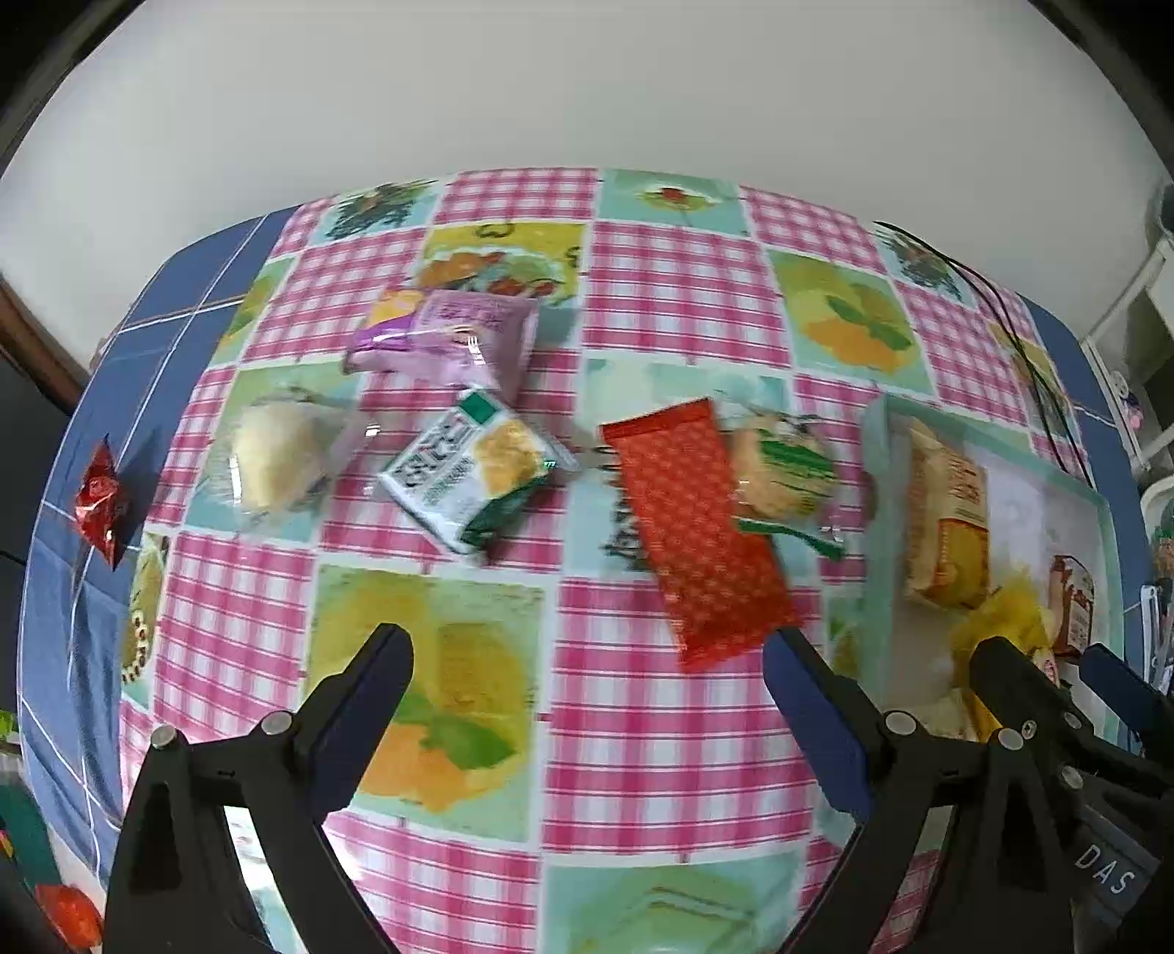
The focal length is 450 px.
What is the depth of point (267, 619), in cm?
18.2
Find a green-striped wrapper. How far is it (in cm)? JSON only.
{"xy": [781, 468], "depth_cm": 18.5}
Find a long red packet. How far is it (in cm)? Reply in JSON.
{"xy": [701, 528], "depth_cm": 19.1}
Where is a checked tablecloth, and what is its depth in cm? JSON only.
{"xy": [662, 732], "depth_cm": 16.9}
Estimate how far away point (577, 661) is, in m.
0.18
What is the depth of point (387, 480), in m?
0.18
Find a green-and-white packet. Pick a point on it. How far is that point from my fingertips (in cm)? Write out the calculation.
Where the fingertips would meet: at (583, 621), depth: about 13.1 cm
Green-and-white packet: at (475, 477), depth: about 18.4 cm
Forward = object depth - fingertip depth = 18.4 - 13.1 = 5.3 cm
Right of the fingertips: about -4.5 cm
Down from the fingertips: about -4.6 cm
Straight-line distance = sqrt(forward^2 + right^2 + down^2) = sqrt(5.3^2 + (-4.5)^2 + (-4.6)^2) = 8.3 cm
